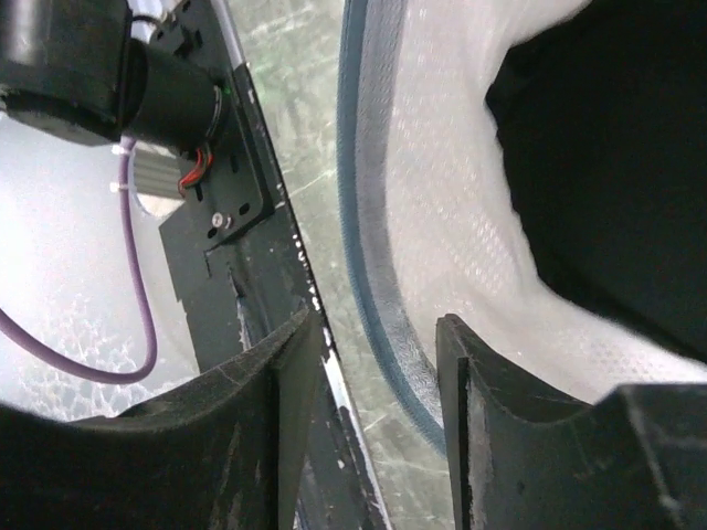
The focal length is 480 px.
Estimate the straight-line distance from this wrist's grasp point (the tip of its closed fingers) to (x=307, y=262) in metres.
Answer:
0.16

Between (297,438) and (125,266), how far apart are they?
1.172 ft

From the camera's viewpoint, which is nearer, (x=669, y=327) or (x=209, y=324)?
(x=669, y=327)

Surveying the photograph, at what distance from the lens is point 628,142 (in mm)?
172

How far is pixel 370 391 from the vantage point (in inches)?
10.82

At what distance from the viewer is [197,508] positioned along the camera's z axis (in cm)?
6.2

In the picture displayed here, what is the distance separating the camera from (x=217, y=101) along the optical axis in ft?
1.11

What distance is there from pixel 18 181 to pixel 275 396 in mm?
590

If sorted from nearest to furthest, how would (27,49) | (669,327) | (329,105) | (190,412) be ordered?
(190,412) < (669,327) < (27,49) < (329,105)

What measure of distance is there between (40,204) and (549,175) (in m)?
0.52

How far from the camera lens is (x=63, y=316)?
474mm

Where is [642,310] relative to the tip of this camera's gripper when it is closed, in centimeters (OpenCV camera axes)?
(10.0, -0.1, 2.0)

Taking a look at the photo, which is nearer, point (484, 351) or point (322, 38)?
point (484, 351)

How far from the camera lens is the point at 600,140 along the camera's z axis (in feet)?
0.58

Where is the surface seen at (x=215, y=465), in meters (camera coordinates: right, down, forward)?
(-0.017, 0.026, 0.063)

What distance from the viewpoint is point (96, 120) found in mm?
276

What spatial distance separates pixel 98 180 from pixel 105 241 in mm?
59

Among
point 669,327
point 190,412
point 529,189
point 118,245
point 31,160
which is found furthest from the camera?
point 31,160

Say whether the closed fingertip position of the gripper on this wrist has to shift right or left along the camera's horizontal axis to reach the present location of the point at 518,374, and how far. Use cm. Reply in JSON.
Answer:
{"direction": "right", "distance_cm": 2.3}

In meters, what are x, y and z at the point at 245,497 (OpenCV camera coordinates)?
(-0.016, 0.035, 0.074)

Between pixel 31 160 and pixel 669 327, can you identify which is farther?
pixel 31 160

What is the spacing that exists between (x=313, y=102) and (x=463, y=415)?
0.897 ft

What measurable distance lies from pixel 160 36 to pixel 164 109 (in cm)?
13.1

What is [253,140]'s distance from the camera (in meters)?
0.34

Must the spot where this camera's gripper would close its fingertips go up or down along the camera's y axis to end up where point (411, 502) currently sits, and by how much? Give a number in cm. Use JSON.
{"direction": "down", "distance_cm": 11.0}

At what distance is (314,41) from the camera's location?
31.4cm

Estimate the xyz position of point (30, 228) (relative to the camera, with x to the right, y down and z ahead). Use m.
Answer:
(-0.336, -0.039, 0.529)
